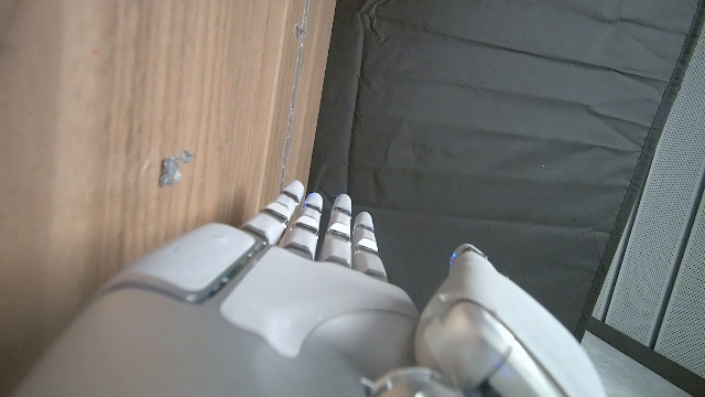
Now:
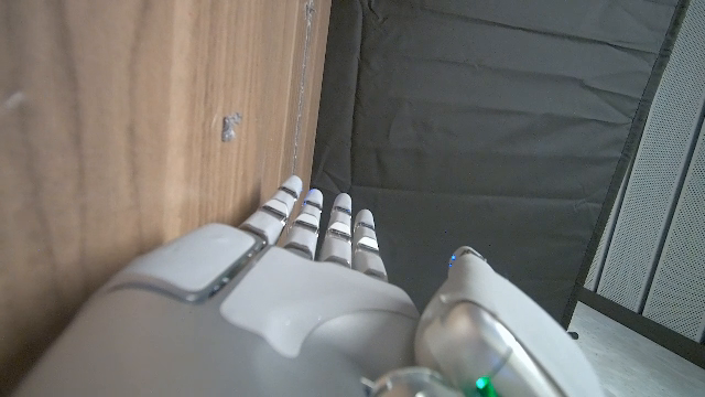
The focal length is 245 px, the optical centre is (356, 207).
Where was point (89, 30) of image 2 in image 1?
out of view
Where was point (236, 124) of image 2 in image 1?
[184, 163]
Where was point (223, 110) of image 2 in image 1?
[160, 153]
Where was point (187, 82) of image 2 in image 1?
[92, 131]
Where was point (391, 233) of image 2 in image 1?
[387, 255]
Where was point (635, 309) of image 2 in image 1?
[646, 343]
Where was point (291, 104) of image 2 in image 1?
[275, 127]
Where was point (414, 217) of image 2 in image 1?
[412, 240]
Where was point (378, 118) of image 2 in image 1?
[376, 137]
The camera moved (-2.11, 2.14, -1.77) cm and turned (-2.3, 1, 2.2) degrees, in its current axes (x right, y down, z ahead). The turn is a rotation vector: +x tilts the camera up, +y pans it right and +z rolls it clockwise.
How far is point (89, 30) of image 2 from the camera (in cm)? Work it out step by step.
Same point in image 1: out of view, so can't triangulate
Depth by eye: about 5.5 cm
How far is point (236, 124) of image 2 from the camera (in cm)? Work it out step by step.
Same point in image 1: (184, 163)
Lens distortion: small
Without the rotation = (184, 163) rotated by (2.3, -1, -2.2) degrees = (174, 159)
Disparity in x = 174 - 236 = -62 px
Pixels from centre = 174 - 356 = -182 px
Depth = (focal length * move right - pixels from centre * move ahead) / disparity = (245 * (-2.11) - (-182) * (-1.77)) / (-62) = (-516.95 - 322.14) / (-62) = -839.09 / (-62) = 13.5 cm
